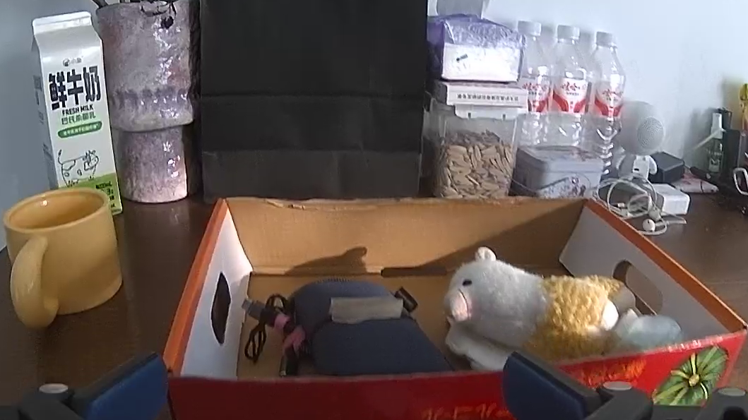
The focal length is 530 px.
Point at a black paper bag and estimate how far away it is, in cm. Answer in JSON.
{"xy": [314, 58], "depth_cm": 56.5}
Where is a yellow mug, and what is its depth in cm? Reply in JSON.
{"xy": [63, 249], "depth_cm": 36.1}
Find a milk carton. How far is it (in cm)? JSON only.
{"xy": [74, 108], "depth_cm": 50.6}
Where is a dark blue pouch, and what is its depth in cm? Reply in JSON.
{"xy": [367, 341], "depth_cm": 28.8}
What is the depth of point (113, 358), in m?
0.34
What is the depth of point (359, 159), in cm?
60.6
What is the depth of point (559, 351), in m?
0.29
